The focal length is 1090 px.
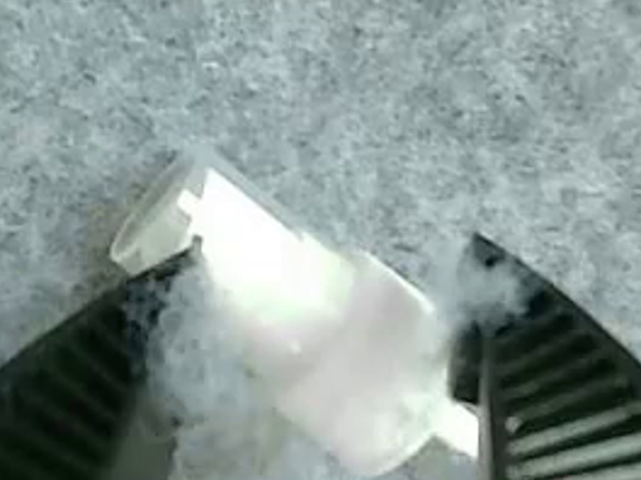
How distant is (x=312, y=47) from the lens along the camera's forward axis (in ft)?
0.457

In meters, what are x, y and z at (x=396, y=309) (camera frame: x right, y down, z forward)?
(0.009, 0.008, 0.138)

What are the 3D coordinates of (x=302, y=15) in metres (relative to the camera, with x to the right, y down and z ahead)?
(-0.002, -0.029, 0.138)

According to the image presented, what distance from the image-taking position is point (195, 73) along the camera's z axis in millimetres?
137

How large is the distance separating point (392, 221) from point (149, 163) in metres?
0.034

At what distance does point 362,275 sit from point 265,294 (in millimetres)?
13

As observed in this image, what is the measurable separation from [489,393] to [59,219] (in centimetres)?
6.0

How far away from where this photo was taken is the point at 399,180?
14.9 centimetres

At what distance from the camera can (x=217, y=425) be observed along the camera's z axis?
15.4 centimetres

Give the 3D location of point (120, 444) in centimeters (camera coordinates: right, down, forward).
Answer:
(-1.9, 1.9, 10.3)

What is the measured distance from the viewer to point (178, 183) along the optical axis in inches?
5.43

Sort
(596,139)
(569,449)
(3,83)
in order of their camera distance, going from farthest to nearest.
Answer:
(596,139) > (3,83) > (569,449)

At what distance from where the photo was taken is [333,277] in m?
0.141

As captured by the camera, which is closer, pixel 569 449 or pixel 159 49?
pixel 569 449

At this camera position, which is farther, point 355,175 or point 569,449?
point 355,175

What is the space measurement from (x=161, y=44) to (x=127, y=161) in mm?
16

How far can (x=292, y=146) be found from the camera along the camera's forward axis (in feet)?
0.469

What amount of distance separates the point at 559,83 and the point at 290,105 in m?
0.037

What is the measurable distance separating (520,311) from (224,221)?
0.038m

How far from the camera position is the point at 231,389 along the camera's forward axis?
152 mm

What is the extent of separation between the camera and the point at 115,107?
0.135 metres

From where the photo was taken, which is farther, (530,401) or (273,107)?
(273,107)

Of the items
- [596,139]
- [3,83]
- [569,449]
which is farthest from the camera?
[596,139]
